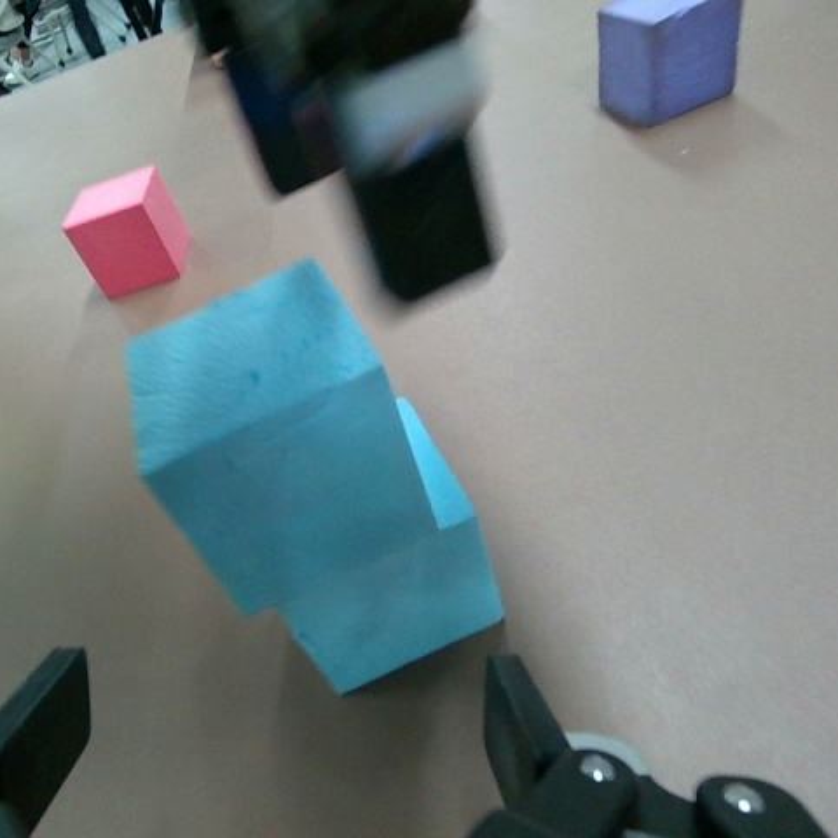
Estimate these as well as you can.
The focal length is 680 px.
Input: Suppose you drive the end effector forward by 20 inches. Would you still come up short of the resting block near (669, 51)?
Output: No
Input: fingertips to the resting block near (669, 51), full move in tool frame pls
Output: Right by 8.3 inches, up by 9.9 inches, forward by 10.3 inches
